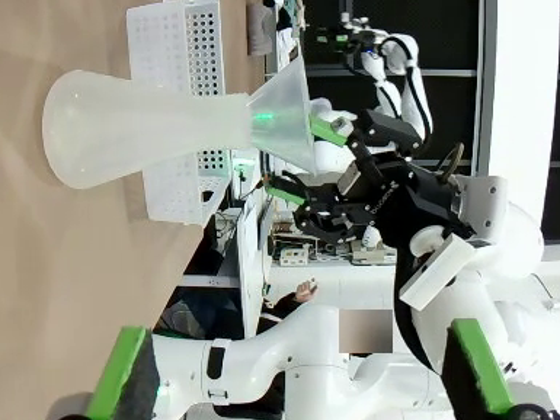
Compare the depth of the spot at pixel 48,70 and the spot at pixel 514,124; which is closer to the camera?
The spot at pixel 48,70.

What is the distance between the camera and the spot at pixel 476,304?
0.537 m.

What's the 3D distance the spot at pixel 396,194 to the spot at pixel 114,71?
0.326 m.

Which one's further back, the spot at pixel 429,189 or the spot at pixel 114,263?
The spot at pixel 114,263.

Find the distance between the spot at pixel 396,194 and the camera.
0.478 m.

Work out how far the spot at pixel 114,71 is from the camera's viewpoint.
0.544 m.

